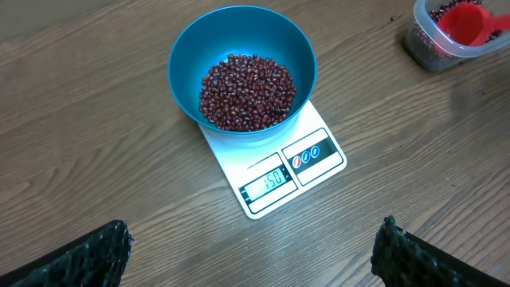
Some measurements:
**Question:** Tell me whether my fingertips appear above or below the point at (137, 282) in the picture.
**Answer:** above

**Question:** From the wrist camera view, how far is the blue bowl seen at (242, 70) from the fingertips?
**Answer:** approximately 28 cm

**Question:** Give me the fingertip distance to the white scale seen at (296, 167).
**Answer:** approximately 25 cm

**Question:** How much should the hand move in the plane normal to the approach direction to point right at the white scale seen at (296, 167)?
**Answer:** right by 5 cm, down by 11 cm

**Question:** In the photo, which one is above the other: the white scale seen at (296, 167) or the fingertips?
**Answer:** the white scale seen at (296, 167)

